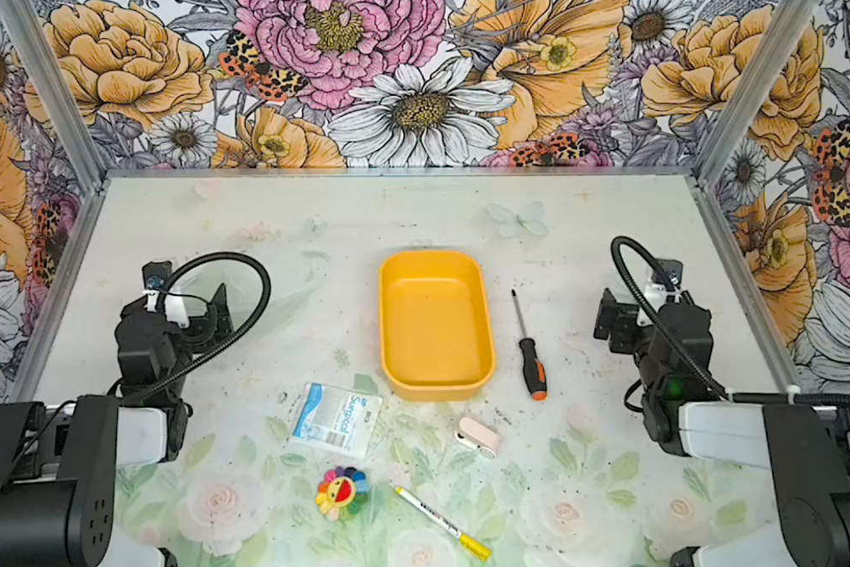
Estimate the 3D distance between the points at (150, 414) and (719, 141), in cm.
108.8
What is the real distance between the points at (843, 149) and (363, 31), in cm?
73.5
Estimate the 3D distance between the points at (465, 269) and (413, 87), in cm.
34.0
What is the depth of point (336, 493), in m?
0.84
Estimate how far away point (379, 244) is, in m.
1.14
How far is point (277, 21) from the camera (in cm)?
103.6
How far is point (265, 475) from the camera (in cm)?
87.5
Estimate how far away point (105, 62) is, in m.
1.09
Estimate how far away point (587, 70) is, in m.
1.11
